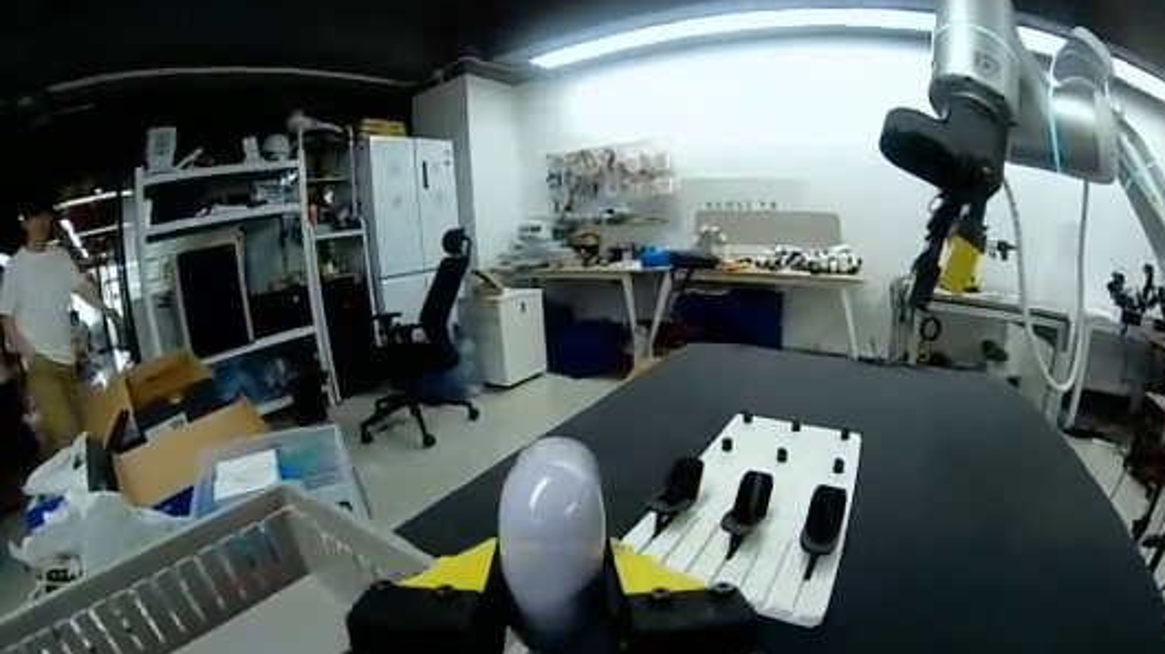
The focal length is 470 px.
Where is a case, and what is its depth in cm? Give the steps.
Location: (556, 514)
Edges: (498, 535), (606, 535)
Apparent span = 606 − 498 = 108 px
True span ≈ 2.2 cm
Distance = focal length × true span ÷ apparent span = 470 × 2.2 ÷ 108 = 9.6 cm
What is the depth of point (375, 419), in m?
2.46
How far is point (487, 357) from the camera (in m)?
3.06
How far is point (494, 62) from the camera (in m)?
3.37
